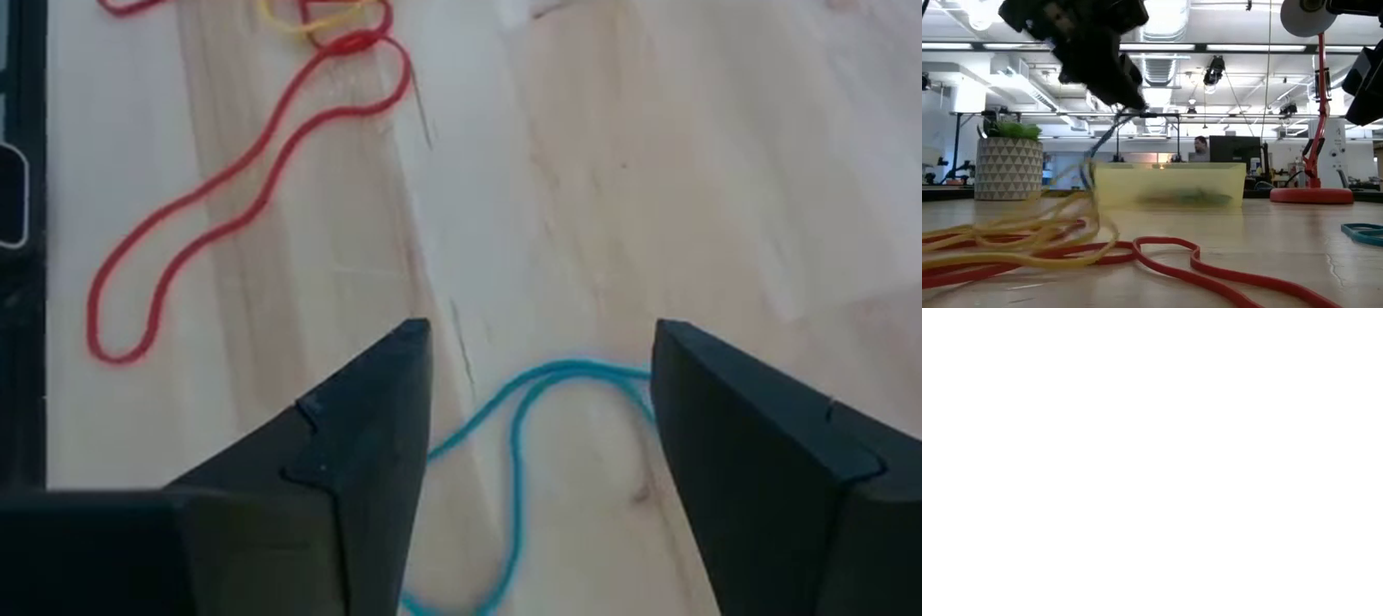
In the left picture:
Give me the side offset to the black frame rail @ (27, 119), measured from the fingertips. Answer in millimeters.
200 millimeters left
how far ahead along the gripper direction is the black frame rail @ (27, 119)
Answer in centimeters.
18 centimeters
